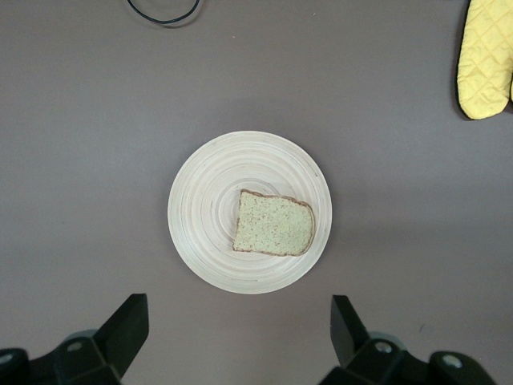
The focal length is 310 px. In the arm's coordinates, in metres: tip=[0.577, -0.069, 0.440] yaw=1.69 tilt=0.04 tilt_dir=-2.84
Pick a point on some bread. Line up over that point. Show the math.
Bread: at (275, 224)
Going straight down, the gripper lands at: (255, 217)
Gap right in the picture ≈ 0.036 m
Gap up in the picture ≈ -0.012 m
Picture right, in the arm's axes = (cos(yaw), sin(yaw)) = (cos(1.69), sin(1.69)) = (-0.119, 0.993)
Picture up, in the arm's axes = (-sin(yaw), cos(yaw)) = (-0.993, -0.119)
Move = gap right × picture right + gap up × picture up = 0.036 × (-0.119, 0.993) + (-0.012) × (-0.993, -0.119) = (0.008, 0.037) m
Target = tip + move = (0.577, -0.069) + (0.008, 0.037) = (0.585, -0.032) m
Length of the move = √(0.008² + 0.037²) = 0.038 m
Lined up before moving (within 0.02 m)? 0.038 ≥ 0.02, so no
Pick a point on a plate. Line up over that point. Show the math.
Plate: at (255, 160)
Going straight down, the gripper lands at: (255, 217)
Gap right in the picture ≈ 0.001 m
Gap up in the picture ≈ 0.107 m
Picture right, in the arm's axes = (cos(yaw), sin(yaw)) = (cos(1.69), sin(1.69)) = (-0.119, 0.993)
Picture up, in the arm's axes = (-sin(yaw), cos(yaw)) = (-0.993, -0.119)
Move = gap right × picture right + gap up × picture up = 0.001 × (-0.119, 0.993) + 0.107 × (-0.993, -0.119) = (-0.106, -0.012) m
Target = tip + move = (0.577, -0.069) + (-0.106, -0.012) = (0.471, -0.081) m
Length of the move = √((-0.106)² + (-0.012)²) = 0.107 m
Lined up before moving (within 0.02 m)? 0.107 ≥ 0.02, so no
